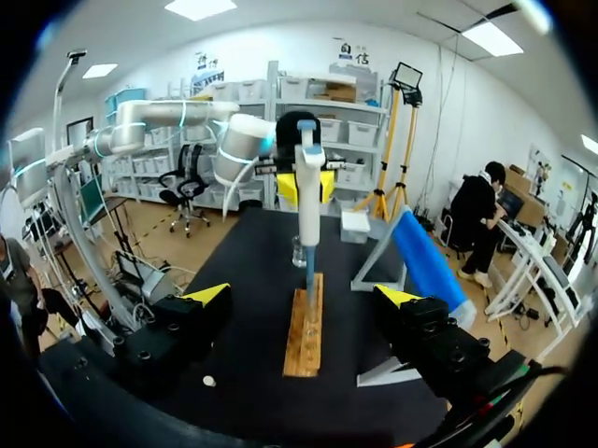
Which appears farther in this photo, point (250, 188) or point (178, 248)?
point (250, 188)

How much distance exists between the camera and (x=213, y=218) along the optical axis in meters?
2.288

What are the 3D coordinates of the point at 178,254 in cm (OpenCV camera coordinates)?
(-122.8, 35.9, 165.3)

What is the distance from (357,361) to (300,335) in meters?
0.142

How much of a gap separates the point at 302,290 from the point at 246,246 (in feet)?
0.926

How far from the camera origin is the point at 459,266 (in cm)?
163.1

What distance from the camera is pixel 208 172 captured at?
2201mm

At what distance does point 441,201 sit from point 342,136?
1741mm

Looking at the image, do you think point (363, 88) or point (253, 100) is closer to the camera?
point (253, 100)

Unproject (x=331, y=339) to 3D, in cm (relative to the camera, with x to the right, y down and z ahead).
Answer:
(6.5, 27.8, 38.8)

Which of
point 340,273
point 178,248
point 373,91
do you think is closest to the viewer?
point 340,273

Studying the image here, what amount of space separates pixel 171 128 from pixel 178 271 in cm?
176.6

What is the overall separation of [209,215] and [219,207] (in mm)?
178

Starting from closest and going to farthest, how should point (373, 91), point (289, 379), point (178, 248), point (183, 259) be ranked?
point (289, 379) → point (183, 259) → point (178, 248) → point (373, 91)

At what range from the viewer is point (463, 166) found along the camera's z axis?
6.779ft

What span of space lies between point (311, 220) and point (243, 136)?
0.902 feet

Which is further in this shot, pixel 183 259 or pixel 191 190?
pixel 191 190

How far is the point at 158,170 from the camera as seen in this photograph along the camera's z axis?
2244mm

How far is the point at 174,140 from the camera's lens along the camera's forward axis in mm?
2061

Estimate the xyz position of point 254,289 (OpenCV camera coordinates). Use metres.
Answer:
(-0.135, 0.200, 0.513)

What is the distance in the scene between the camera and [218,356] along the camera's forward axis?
0.324 meters

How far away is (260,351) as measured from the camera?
1.155 ft

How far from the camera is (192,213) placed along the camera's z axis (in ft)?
7.600
